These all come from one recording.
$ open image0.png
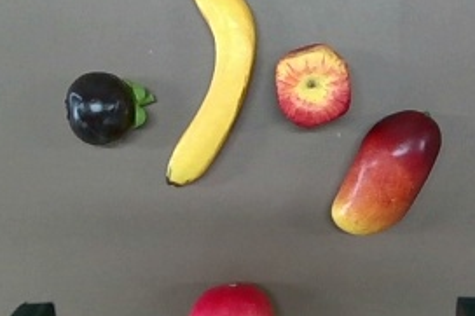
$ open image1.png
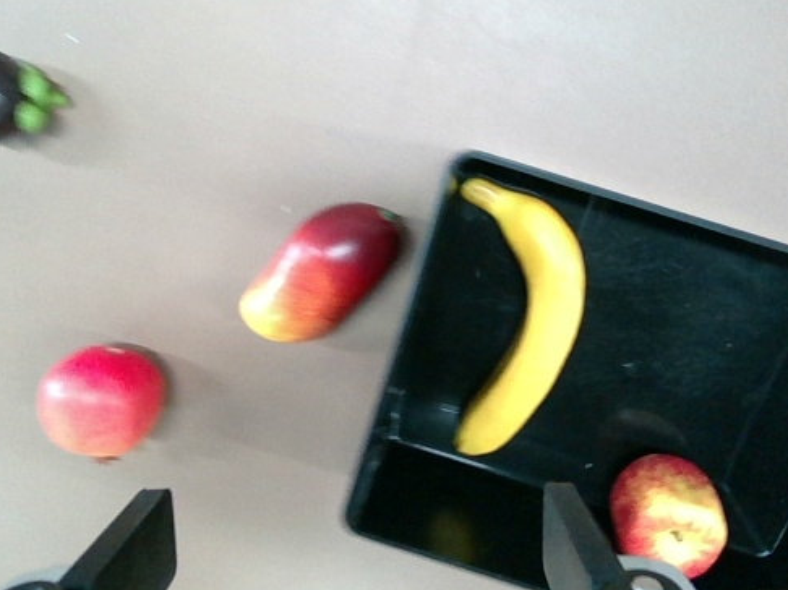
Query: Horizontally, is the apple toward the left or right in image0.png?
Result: right
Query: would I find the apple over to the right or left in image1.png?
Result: right
